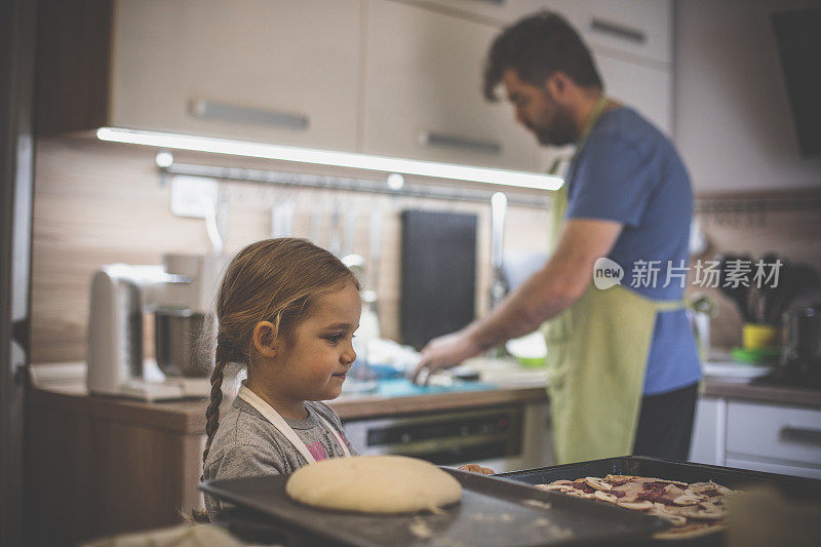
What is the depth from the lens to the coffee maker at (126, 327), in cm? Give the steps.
Opposite edges: (165, 255), (165, 401)
Actual size parallel to the image plane ≈ 28.7 cm
Apparent size = 401 - 255 = 146 px
Focal length ≈ 850 px
Distance from the camera = focal length × actual size / apparent size = 850 × 28.7 / 146 = 167.1 cm
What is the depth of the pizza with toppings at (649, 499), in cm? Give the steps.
Opposite edges: (536, 485), (727, 499)
Actual size parallel to the image plane ≈ 17.7 cm
Apparent size = √((727 - 536)² + (499 - 485)²) = 192 px
Distance from the camera = focal length × actual size / apparent size = 850 × 17.7 / 192 = 78.4 cm
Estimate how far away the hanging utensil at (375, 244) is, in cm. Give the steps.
Opposite edges: (376, 204), (373, 291)
Actual size parallel to the image plane ≈ 25.5 cm
Apparent size = √((376 - 373)² + (291 - 204)²) = 87 px
Distance from the camera = focal length × actual size / apparent size = 850 × 25.5 / 87 = 249.1 cm
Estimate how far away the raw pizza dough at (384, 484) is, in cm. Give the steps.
Opposite edges: (285, 487), (462, 487)
Actual size parallel to the image plane ≈ 13.9 cm
Apparent size = 462 - 285 = 177 px
Distance from the camera = focal length × actual size / apparent size = 850 × 13.9 / 177 = 66.8 cm
